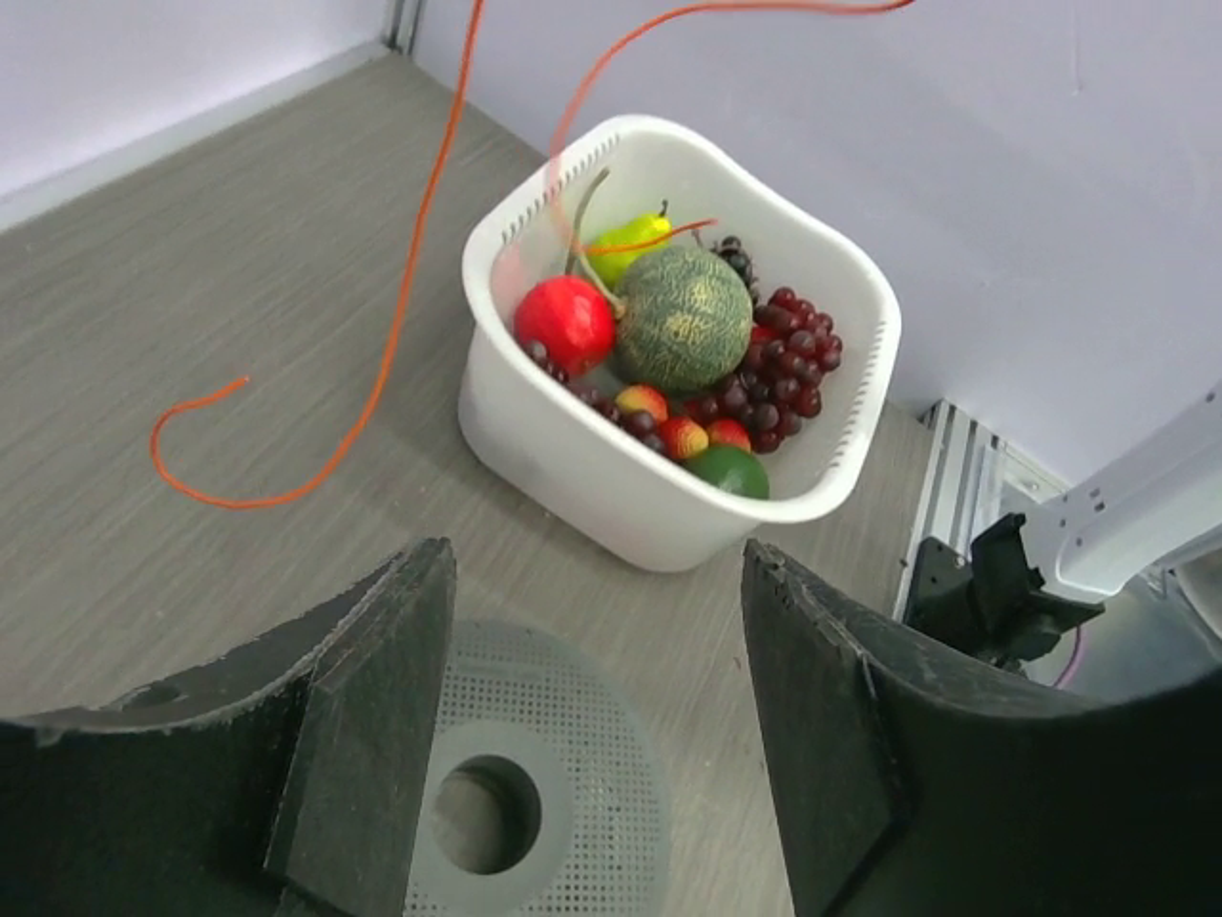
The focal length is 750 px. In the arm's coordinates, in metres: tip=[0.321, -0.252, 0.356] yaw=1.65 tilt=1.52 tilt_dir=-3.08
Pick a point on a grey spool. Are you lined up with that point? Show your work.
Grey spool: at (527, 705)
Spot straight below the gripper: (385, 847)
Error right in the image ≈ 0.056 m
Error up in the image ≈ 0.063 m
Image right, in the arm's axes = (cos(yaw), sin(yaw)) = (cos(1.65), sin(1.65)) = (-0.079, 0.997)
Image up, in the arm's axes = (-sin(yaw), cos(yaw)) = (-0.997, -0.079)
Move = error right · image right + error up · image up = 0.056 · (-0.079, 0.997) + 0.063 · (-0.997, -0.079) = (-0.067, 0.051) m
Goal = tip + move = (0.321, -0.252) + (-0.067, 0.051) = (0.254, -0.201) m
Length of the move = √((-0.067)² + 0.051²) = 0.084 m
Lined up (within 0.02 m)? 0.084 ≥ 0.02, so no
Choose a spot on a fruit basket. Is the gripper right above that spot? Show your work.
Fruit basket: at (569, 459)
Spot straight below the gripper: (385, 847)
Error right in the image ≈ 0.067 m
Error up in the image ≈ 0.213 m
Image right, in the arm's axes = (cos(yaw), sin(yaw)) = (cos(1.65), sin(1.65)) = (-0.079, 0.997)
Image up, in the arm's axes = (-sin(yaw), cos(yaw)) = (-0.997, -0.079)
Move = error right · image right + error up · image up = 0.067 · (-0.079, 0.997) + 0.213 · (-0.997, -0.079) = (-0.218, 0.050) m
Goal = tip + move = (0.321, -0.252) + (-0.218, 0.050) = (0.103, -0.202) m
Length of the move = √((-0.218)² + 0.050²) = 0.224 m
Lined up (within 0.02 m)? 0.224 ≥ 0.02, so no
